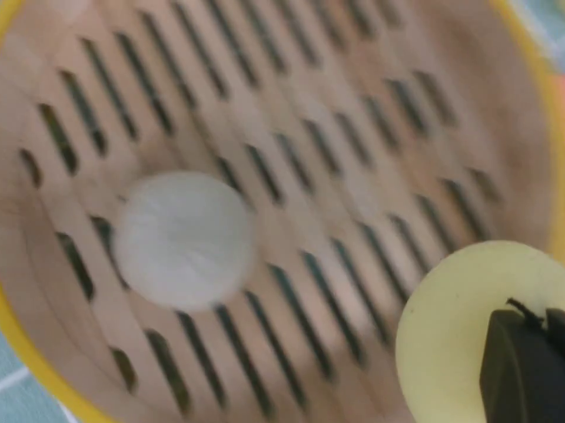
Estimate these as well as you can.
The picture puts the spot at pixel (549, 77) at a depth of 0.200 m.
The spot at pixel (253, 406) sits 0.213 m from the camera.
The camera is separated from the spot at pixel (173, 383) by 0.217 m.
Looking through the camera, the spot at pixel (319, 396) is about 0.213 m away.
